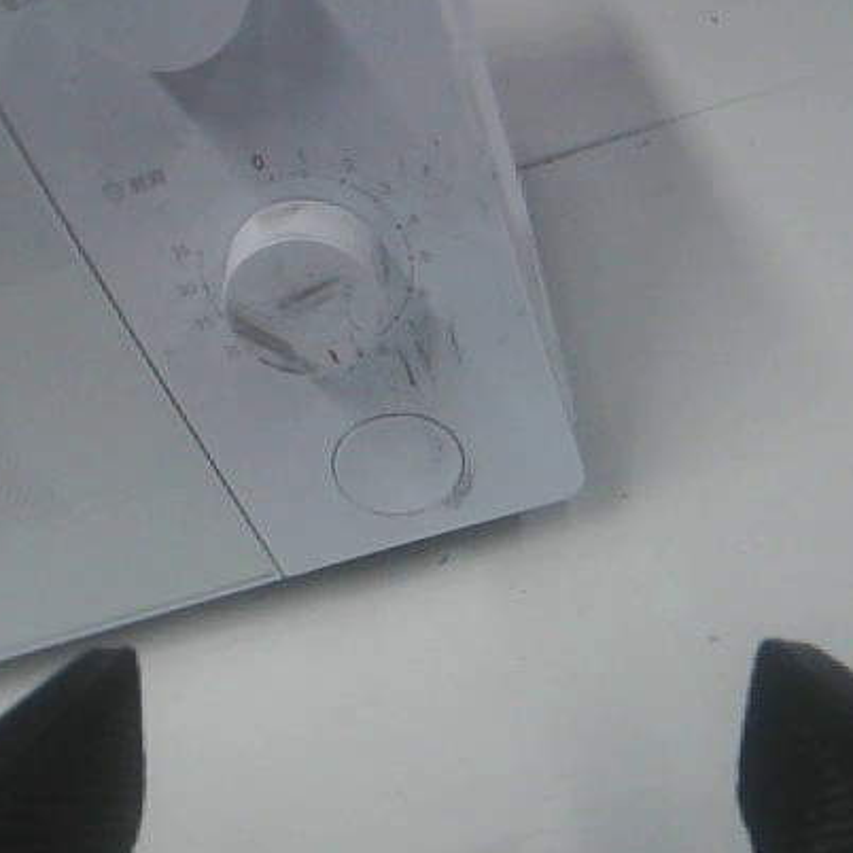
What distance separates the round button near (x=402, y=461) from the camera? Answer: 0.284 m
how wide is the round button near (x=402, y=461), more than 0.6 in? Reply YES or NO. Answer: YES
